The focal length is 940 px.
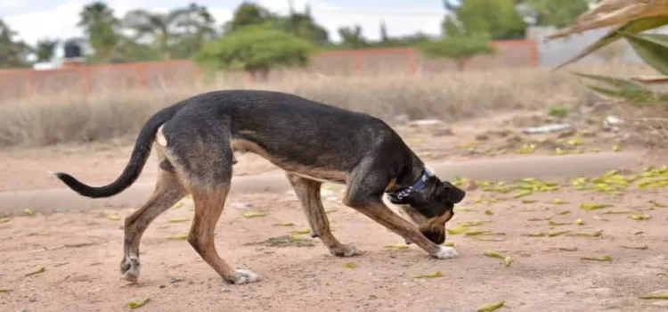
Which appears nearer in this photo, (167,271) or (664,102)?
(167,271)

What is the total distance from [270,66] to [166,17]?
20244 mm

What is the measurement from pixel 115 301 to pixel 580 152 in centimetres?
637

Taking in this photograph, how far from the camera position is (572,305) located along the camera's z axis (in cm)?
451

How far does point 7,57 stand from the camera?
37.6 meters

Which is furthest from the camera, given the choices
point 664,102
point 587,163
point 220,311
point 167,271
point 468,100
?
point 468,100

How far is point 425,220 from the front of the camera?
6.09 metres

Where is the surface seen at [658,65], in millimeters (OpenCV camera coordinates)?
(2485, -692, 7188)

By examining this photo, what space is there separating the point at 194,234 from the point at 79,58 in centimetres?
2462

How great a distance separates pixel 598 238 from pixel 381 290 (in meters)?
1.91

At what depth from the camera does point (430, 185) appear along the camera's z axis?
19.9ft

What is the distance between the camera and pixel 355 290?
5059mm

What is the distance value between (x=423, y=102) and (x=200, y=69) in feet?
29.3

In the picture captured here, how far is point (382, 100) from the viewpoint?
14.2 meters

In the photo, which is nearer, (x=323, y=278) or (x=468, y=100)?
(x=323, y=278)

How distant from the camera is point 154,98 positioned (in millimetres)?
13648

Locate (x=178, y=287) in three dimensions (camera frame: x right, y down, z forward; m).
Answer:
(-0.88, 0.74, 5.31)

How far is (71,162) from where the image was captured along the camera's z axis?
1096 centimetres

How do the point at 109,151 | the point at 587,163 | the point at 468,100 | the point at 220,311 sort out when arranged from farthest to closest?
the point at 468,100 → the point at 109,151 → the point at 587,163 → the point at 220,311

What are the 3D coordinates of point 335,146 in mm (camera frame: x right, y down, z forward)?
(8, -58, 5793)

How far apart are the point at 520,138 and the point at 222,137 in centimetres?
651

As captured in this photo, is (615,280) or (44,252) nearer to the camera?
(615,280)

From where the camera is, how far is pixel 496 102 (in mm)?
15516
